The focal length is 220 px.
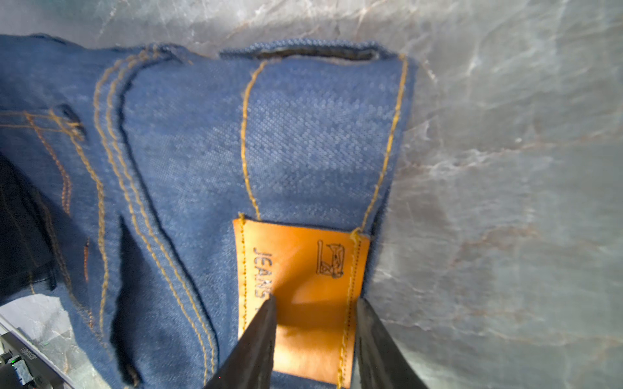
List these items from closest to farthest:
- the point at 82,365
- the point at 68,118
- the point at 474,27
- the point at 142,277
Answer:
the point at 474,27 < the point at 68,118 < the point at 142,277 < the point at 82,365

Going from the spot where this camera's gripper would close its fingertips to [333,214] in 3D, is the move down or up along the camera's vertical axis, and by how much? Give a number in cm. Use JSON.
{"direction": "up", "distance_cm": 4.1}

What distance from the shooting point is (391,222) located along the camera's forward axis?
0.085 meters

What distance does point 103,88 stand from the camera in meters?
0.081

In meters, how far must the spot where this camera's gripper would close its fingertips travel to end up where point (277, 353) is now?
0.027

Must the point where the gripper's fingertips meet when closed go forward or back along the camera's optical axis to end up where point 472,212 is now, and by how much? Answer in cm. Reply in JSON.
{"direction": "back", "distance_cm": 2.0}

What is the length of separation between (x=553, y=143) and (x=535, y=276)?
0.040m

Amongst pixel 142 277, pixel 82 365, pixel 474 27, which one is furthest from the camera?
pixel 82 365

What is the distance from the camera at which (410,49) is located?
0.073 metres

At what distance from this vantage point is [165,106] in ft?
0.257

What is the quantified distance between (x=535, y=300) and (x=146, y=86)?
154 mm

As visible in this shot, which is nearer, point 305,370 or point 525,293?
point 525,293

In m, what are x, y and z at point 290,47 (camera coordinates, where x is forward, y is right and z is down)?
(0.083, -0.009, -0.050)

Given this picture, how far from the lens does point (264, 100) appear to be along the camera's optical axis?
2.88 inches

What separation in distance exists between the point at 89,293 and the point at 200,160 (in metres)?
0.130

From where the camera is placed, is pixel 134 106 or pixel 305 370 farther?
pixel 305 370

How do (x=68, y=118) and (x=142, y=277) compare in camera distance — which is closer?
(x=68, y=118)

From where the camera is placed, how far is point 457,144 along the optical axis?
7.3 centimetres

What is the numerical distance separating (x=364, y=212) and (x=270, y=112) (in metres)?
0.049

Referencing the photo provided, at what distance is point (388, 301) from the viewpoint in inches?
3.58

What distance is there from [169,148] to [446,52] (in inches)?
3.93

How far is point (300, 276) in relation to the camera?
0.091 meters

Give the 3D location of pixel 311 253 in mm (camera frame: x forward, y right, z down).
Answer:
(88, -1, 24)

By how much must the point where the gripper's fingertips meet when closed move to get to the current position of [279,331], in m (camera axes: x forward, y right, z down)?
(0.004, -0.014, 0.010)

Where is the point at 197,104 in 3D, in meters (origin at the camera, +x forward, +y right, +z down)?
(0.078, -0.041, -0.028)

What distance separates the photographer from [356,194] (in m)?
0.084

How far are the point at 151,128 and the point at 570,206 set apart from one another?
0.138 meters
